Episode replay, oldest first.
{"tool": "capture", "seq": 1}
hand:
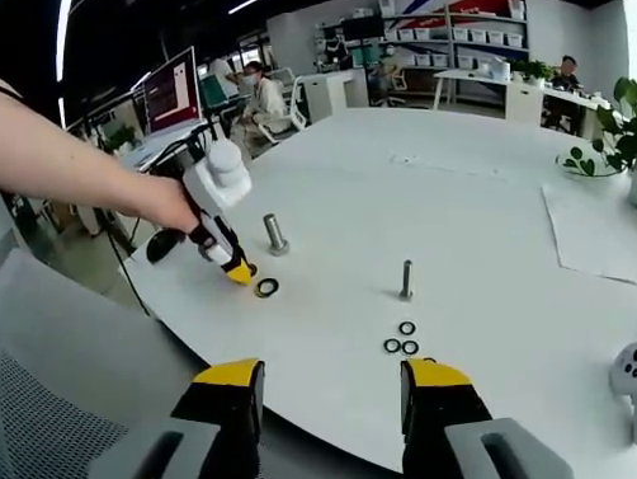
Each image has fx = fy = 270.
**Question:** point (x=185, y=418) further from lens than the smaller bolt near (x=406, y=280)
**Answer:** no

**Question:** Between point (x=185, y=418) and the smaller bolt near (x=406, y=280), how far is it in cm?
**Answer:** Best guess: 27.3 cm.

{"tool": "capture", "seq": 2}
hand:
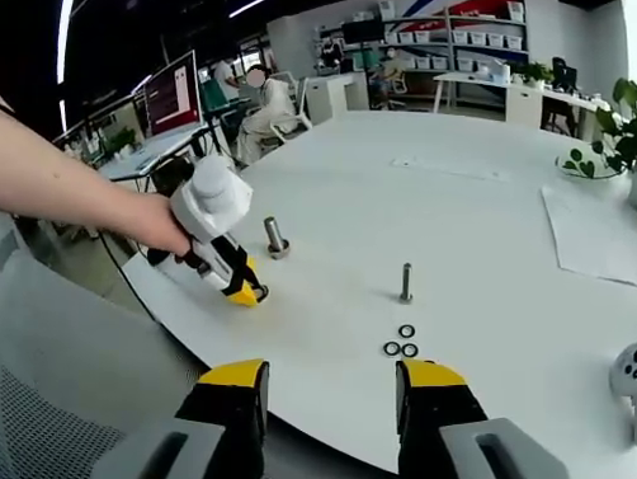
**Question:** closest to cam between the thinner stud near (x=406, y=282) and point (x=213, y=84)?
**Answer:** The thinner stud near (x=406, y=282) is nearer the lens.

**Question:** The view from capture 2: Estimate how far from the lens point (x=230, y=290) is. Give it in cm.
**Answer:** Depth: 31.0 cm.

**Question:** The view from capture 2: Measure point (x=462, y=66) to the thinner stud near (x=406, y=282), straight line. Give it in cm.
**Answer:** It comes to 580.3 cm.

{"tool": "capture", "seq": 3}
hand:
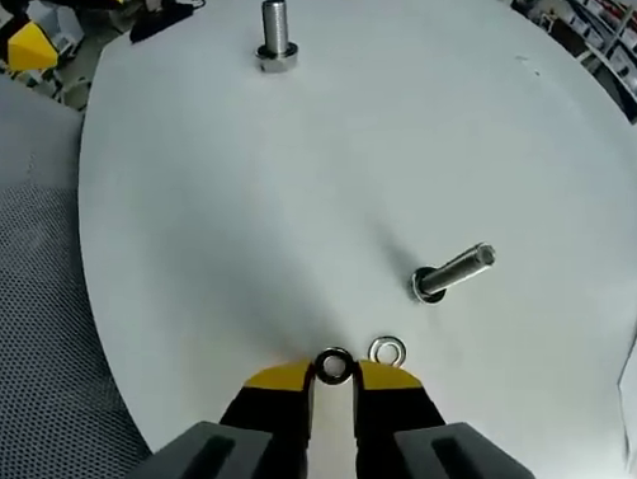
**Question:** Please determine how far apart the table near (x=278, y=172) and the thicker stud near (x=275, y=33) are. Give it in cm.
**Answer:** approx 12.5 cm

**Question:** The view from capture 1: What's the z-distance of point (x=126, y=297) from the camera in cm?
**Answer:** 170.6 cm from the camera.

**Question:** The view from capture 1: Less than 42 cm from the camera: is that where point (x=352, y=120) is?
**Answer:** no

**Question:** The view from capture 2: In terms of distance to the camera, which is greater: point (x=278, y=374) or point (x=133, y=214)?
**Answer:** I think point (x=278, y=374).

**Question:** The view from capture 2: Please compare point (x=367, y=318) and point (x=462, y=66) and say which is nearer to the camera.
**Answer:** Point (x=367, y=318) is closer to the camera.

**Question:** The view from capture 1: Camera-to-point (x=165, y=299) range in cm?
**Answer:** The camera is 39.9 cm from point (x=165, y=299).

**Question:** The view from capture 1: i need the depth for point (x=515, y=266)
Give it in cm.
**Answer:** Point (x=515, y=266) sits about 30.5 cm away.

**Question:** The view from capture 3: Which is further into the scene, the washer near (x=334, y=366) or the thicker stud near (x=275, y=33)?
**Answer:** I'd go with the thicker stud.

